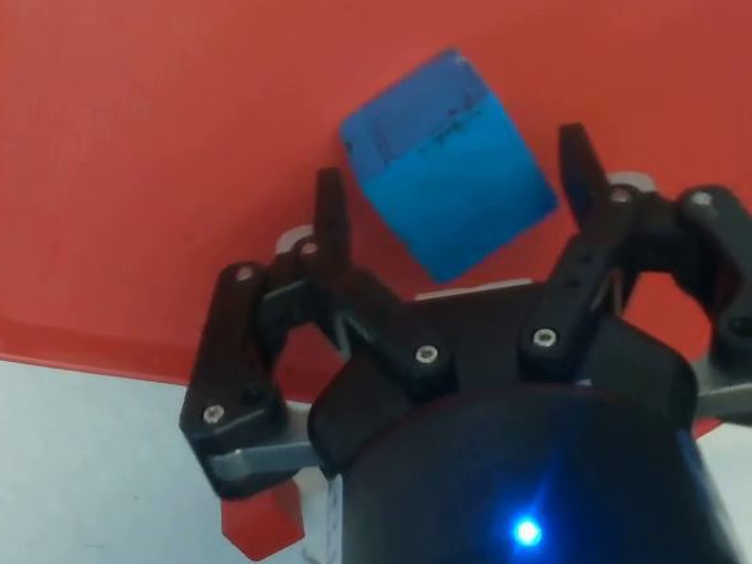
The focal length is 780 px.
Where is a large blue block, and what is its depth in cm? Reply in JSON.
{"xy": [443, 163], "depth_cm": 23.8}
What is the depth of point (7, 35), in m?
0.248
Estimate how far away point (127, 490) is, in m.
0.366
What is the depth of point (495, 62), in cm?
27.5
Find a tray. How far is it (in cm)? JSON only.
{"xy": [135, 111], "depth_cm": 26.6}
